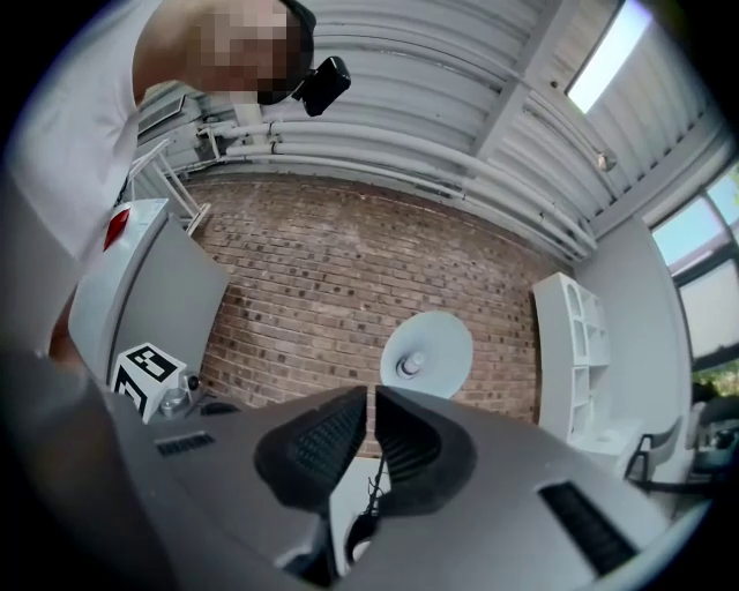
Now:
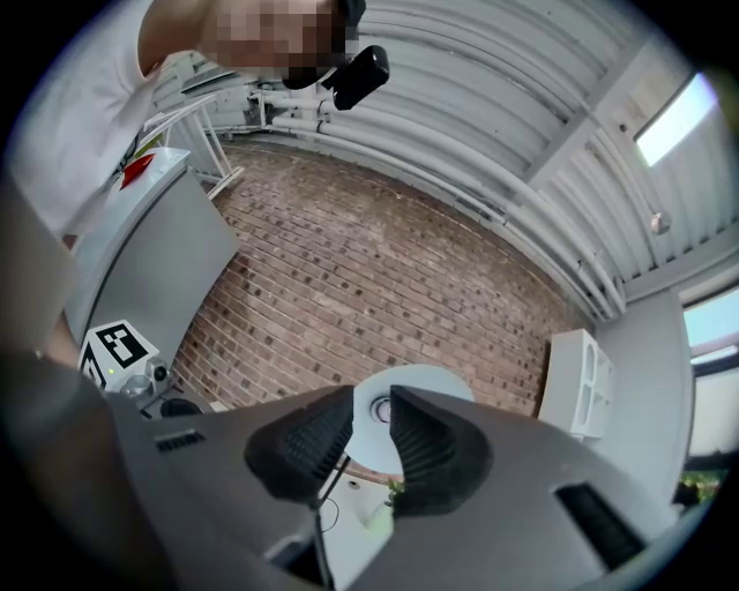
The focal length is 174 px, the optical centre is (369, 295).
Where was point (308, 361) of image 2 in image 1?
[323, 366]
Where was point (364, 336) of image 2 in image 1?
[366, 330]
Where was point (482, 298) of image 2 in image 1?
[460, 269]
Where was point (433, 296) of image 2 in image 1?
[417, 278]
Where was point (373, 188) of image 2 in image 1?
[337, 195]
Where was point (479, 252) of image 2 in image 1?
[447, 229]
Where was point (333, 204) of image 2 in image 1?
[305, 219]
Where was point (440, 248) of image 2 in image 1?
[412, 235]
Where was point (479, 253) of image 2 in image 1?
[448, 230]
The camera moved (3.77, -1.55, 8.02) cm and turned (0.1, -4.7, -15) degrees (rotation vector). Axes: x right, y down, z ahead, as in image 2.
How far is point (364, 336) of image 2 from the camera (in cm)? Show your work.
Same point in image 1: (366, 330)
Lens distortion: small
Without the rotation = (366, 330) rotated by (-0.1, 4.7, 15) degrees = (371, 330)
Disparity in x = 371 − 364 = 7 px, too small to triangulate
Estimated depth ≈ 82.1 cm
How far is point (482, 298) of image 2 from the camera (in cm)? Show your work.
Same point in image 1: (460, 269)
Lens distortion: too large to triangulate
Estimated depth ≈ 99.9 cm
